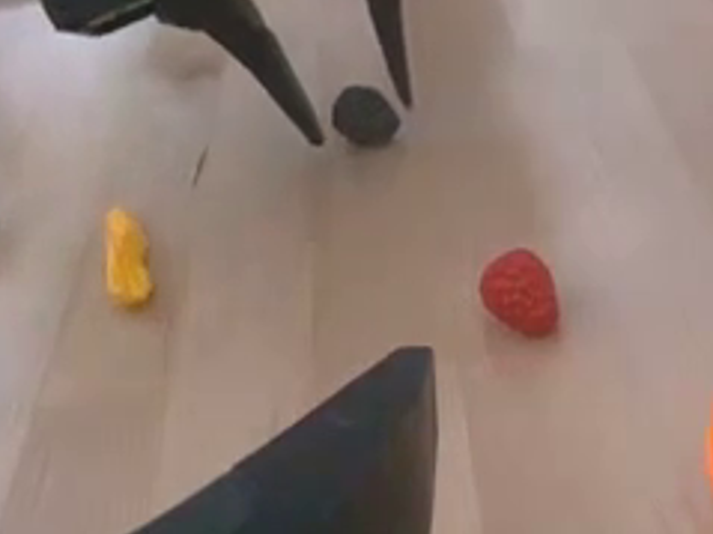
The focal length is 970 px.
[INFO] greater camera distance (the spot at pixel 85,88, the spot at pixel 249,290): The spot at pixel 85,88.
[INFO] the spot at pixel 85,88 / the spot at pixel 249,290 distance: 21.5 cm.
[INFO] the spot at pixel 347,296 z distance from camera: 34.3 cm.
